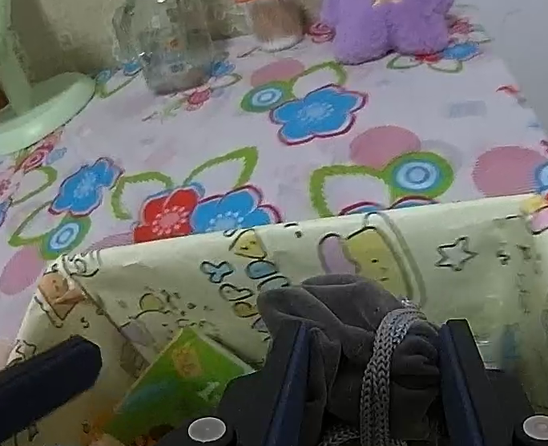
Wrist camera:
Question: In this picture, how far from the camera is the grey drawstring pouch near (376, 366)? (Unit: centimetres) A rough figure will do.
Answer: 11 cm

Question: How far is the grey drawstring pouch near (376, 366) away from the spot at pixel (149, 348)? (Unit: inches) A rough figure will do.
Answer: 5 in

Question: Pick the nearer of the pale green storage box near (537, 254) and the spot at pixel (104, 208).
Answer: the pale green storage box near (537, 254)

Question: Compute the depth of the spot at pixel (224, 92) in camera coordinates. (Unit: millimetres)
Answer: 489 mm

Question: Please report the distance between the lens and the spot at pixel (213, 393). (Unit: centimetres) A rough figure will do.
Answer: 17 cm

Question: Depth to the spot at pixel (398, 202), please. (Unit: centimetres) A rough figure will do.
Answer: 31 cm

